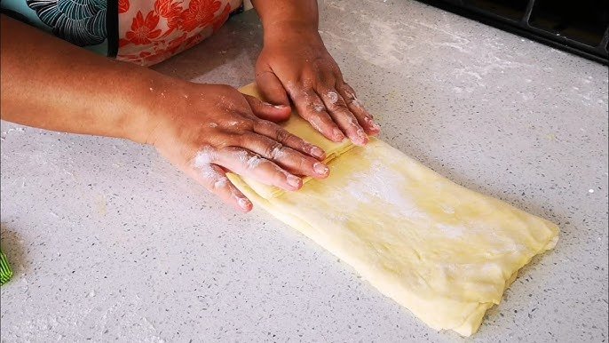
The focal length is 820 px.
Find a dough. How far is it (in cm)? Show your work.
Location: (410, 229)
Edges: (229, 176), (514, 275)
Apparent size = sqrt((514 - 229)^2 + (275 - 176)^2) = 302 px
True size: about 29.0 cm
Depth = focal length * true size / apparent size = 820 * 29.0 / 302 = 78.7 cm
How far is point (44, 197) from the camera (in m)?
0.861
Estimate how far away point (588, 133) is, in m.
0.954
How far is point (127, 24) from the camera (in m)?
0.899
